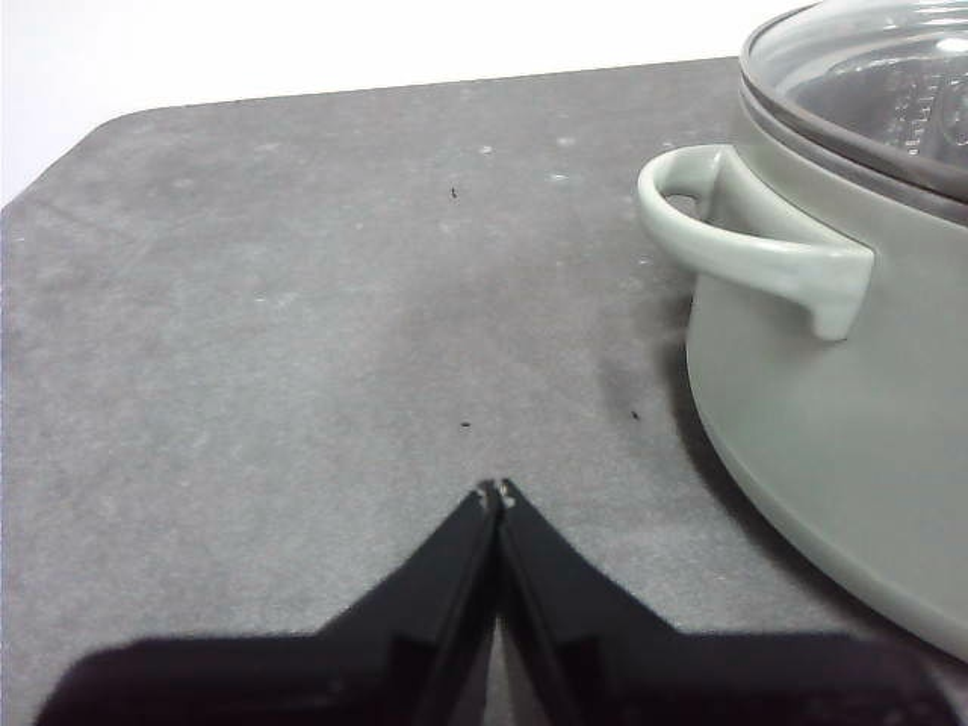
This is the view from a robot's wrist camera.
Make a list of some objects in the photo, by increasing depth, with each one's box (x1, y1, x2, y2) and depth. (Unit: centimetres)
- light green slow cooker: [638, 0, 968, 659]; 16.4 cm
- clear glass lid: [741, 0, 968, 201]; 26.8 cm

